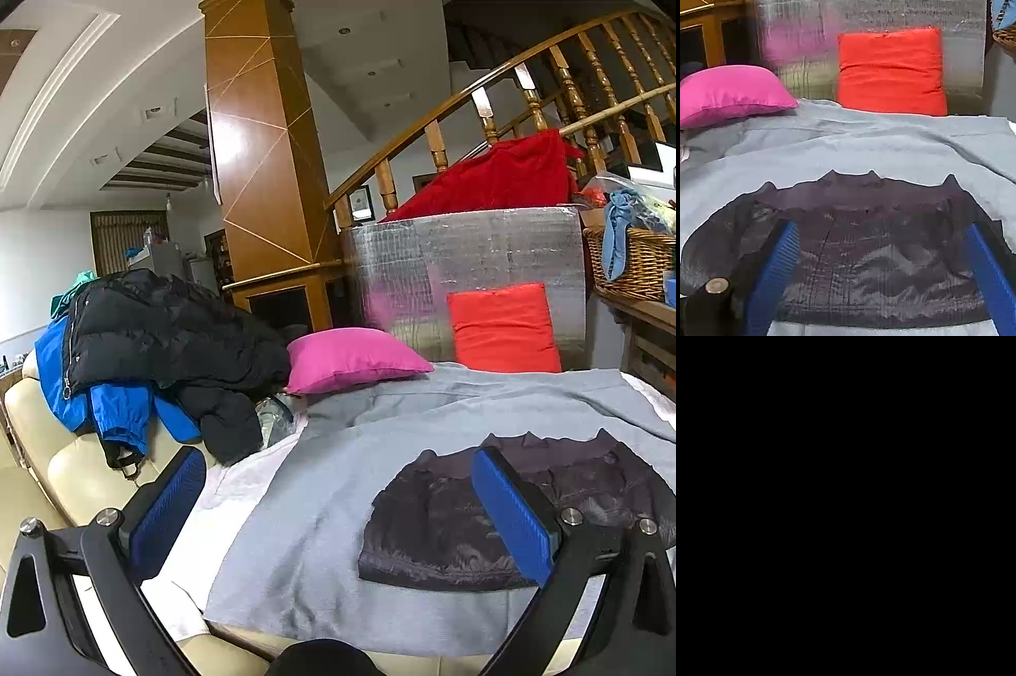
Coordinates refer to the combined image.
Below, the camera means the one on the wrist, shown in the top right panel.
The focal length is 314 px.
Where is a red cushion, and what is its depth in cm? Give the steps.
Position in the image: (892, 70)
Edge pixels: (839, 72), (943, 72)
Size in the image = 943 - 839 = 104 px
True size ≈ 39.8 cm
Depth = focal length * true size / size in the image = 314 * 39.8 / 104 = 120.2 cm
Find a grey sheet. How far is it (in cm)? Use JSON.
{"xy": [925, 147], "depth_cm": 81.5}
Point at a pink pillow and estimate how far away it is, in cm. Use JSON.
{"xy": [726, 96], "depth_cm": 80.5}
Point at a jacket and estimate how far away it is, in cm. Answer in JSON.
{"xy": [869, 249], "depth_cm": 42.2}
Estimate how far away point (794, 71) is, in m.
1.331
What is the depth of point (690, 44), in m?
1.059
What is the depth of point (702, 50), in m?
1.073
